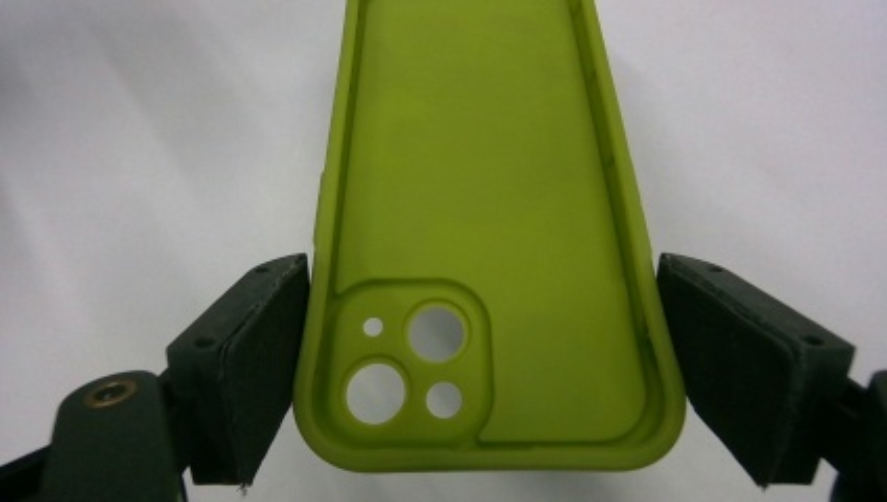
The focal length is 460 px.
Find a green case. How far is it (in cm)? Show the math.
Pixel: (482, 231)
Opposite edges: (316, 235), (645, 235)
Size in pixels = 645 − 316 = 329 px
Actual size ≈ 6.8 cm
Distance = focal length × actual size ÷ size in pixels = 460 × 6.8 ÷ 329 = 9.5 cm
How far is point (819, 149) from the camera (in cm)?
18.6
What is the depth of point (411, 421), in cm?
8.4
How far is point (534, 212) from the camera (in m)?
0.10
